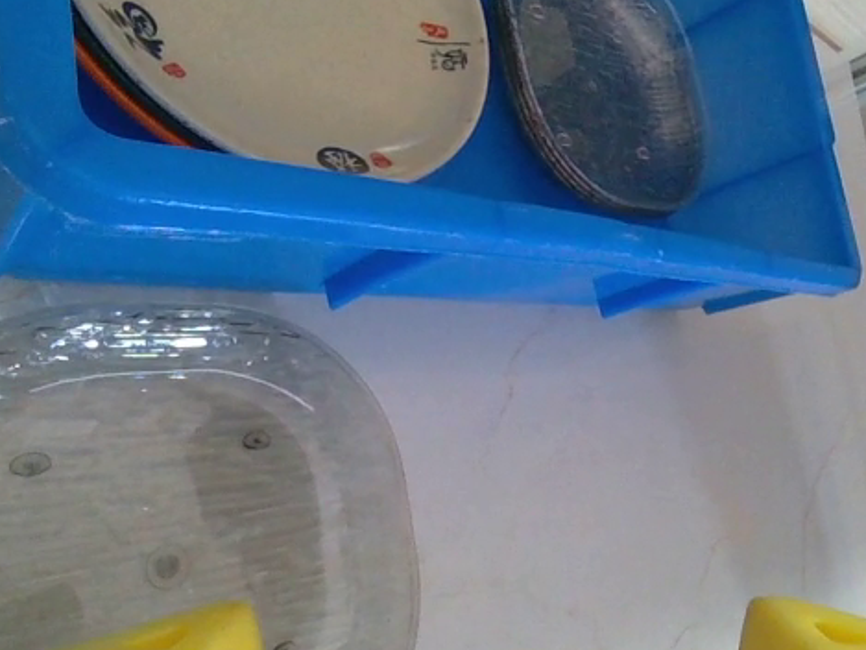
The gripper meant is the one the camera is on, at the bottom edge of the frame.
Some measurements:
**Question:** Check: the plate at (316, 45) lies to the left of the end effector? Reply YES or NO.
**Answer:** YES.

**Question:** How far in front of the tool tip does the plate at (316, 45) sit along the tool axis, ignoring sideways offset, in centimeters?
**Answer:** Around 20.3 cm.

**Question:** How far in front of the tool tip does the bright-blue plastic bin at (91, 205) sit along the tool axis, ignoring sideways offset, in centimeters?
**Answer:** Around 5.2 cm.

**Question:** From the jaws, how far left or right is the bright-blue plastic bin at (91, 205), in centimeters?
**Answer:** Left: 6.9 cm.

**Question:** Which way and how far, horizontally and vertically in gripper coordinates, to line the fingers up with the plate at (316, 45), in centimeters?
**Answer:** Left: 6.2 cm and up: 6.4 cm.

